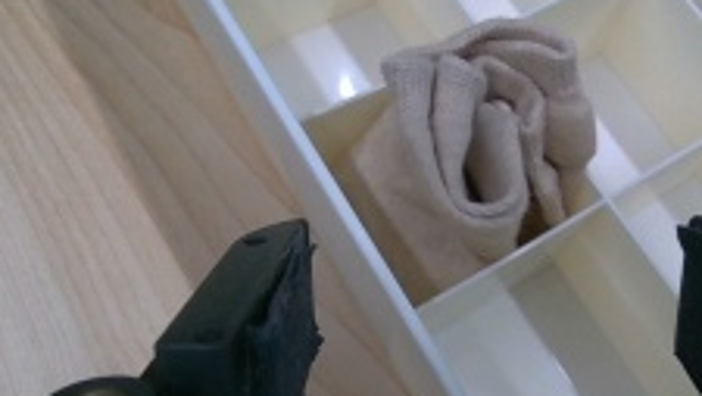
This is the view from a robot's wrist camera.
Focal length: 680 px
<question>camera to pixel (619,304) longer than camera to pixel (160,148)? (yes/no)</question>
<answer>no</answer>
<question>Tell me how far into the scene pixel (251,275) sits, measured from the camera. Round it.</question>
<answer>I'd say 8 centimeters.</answer>
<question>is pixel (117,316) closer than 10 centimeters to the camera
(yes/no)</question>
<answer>no</answer>
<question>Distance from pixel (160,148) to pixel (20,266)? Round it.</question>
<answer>I'd say 5 centimeters.</answer>
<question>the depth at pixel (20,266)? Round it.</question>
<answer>Roughly 21 centimeters from the viewpoint.</answer>
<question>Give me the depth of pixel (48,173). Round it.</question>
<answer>Around 22 centimeters.</answer>
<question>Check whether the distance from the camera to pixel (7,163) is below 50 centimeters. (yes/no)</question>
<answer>yes</answer>
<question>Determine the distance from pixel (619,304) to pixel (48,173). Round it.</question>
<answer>Looks like 18 centimeters.</answer>
